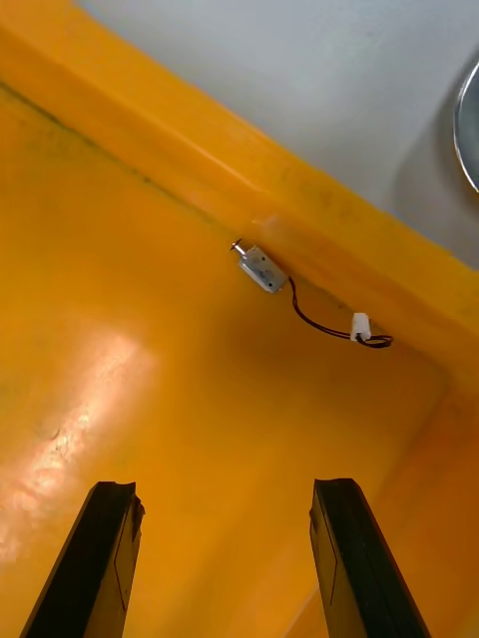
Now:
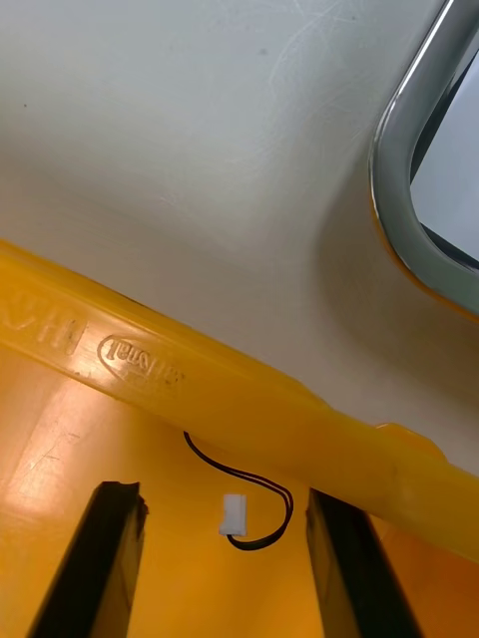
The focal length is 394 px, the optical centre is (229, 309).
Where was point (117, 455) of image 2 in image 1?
[229, 329]
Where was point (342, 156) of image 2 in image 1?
[421, 116]
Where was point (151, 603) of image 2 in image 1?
[241, 455]
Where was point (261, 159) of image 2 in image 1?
[361, 112]
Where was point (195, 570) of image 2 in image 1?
[278, 432]
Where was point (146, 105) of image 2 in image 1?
[279, 63]
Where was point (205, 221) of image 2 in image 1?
[314, 155]
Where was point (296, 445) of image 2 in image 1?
[415, 264]
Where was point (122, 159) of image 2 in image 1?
[257, 101]
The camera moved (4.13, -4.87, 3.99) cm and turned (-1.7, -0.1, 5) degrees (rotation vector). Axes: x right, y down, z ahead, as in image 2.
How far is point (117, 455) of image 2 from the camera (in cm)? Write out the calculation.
Match in image 1: (229, 329)
Lens distortion: small
Without the rotation = (229, 329) rotated by (1.7, 0.1, -5) degrees = (231, 317)
Parallax in y = 317 - 455 = -138 px
Pixels from centre = 317 - 309 = 8 px
Depth = (focal length * move down - pixels from centre * move ahead) / parallax = (394 * (-4.87) - 8 * 3.99) / (-138) = (-1918.78 - 31.92) / (-138) = -1950.7 / (-138) = 14.1 cm
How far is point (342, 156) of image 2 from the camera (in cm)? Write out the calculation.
Match in image 1: (421, 116)
Lens distortion: small
Without the rotation = (421, 116) rotated by (1.7, 0.1, -5) degrees = (407, 85)
Parallax in y = 85 - 156 = -71 px
Pixels from centre = 85 - 309 = -224 px
Depth = (focal length * move down - pixels from centre * move ahead) / parallax = (394 * (-4.87) - (-224) * 3.99) / (-71) = (-1918.78 - (-893.76)) / (-71) = -1025.02 / (-71) = 14.4 cm
